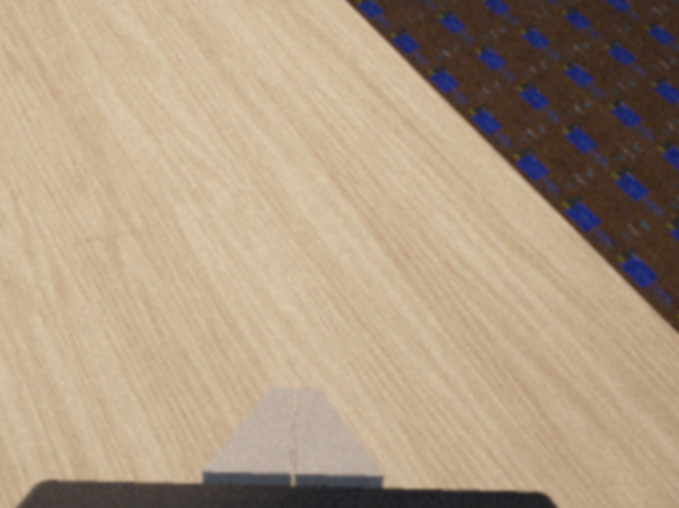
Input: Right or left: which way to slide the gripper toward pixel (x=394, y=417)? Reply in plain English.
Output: The answer is right.
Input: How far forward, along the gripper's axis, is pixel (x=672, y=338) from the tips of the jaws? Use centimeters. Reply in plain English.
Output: 14.8 cm.
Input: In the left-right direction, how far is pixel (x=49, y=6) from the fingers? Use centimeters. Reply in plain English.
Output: For pixel (x=49, y=6): 18.9 cm left.
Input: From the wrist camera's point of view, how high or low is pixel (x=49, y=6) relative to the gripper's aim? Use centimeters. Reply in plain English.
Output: Approximately 19.1 cm up.
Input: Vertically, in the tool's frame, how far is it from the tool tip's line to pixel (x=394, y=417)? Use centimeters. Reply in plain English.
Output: Just 5.5 cm down.
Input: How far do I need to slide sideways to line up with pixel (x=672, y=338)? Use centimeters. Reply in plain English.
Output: Looks like 21.0 cm right.
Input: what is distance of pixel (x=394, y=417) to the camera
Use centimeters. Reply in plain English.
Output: Depth: 28.3 cm.
